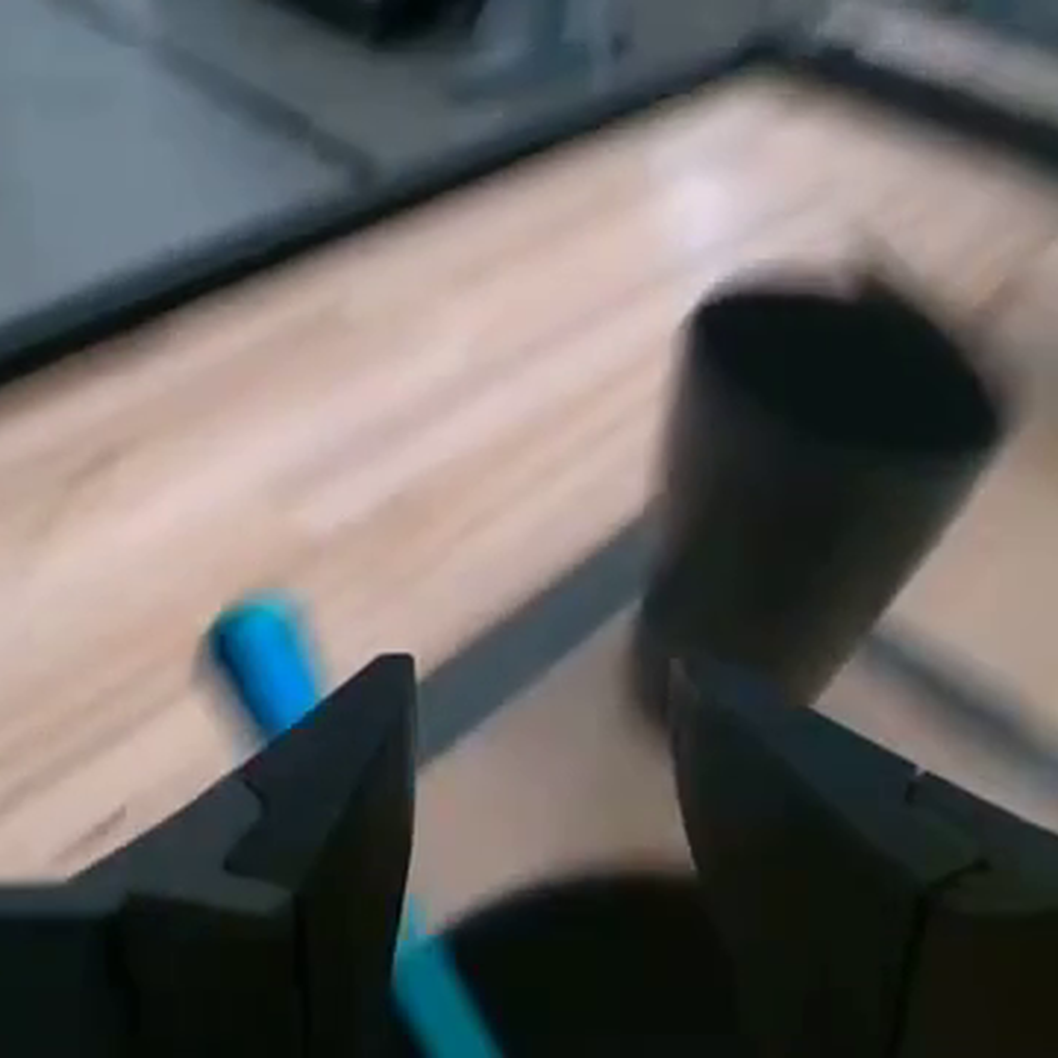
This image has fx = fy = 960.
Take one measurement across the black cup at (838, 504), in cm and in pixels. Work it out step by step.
Actual span: about 6.4 cm
Opposite edges: (666, 479), (948, 521)
Span in the image = sqrt((948 - 666)^2 + (521 - 479)^2) = 285 px
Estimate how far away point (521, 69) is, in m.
3.036
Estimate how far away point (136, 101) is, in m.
2.744
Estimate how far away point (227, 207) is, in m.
2.360
